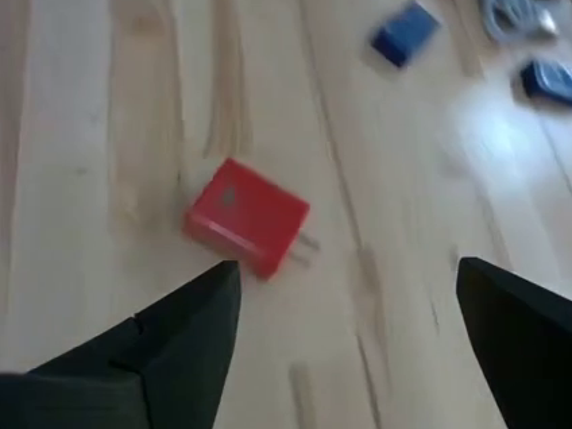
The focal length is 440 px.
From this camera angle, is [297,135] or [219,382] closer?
[219,382]

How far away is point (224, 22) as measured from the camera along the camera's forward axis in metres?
0.321

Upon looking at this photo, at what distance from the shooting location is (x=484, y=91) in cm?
37.0

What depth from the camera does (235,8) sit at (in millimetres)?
329

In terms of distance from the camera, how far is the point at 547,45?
425mm

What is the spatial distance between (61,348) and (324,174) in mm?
177

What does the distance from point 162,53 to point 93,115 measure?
6.5 cm

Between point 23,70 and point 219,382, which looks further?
point 23,70

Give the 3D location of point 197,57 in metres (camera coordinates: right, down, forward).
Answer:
(-0.059, -0.106, 0.302)

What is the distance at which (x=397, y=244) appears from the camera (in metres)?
0.286

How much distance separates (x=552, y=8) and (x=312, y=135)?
32.5 cm

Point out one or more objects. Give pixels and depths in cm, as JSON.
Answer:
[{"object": "red cube", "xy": [247, 219], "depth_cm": 24.3}]

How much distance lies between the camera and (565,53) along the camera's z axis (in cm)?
43.0

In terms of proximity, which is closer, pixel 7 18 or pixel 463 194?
pixel 7 18

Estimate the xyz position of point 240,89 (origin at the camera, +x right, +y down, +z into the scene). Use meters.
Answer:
(-0.030, -0.085, 0.301)

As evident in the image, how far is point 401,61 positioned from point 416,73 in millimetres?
17

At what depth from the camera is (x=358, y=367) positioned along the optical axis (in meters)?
0.248

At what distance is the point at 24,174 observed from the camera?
9.49 inches
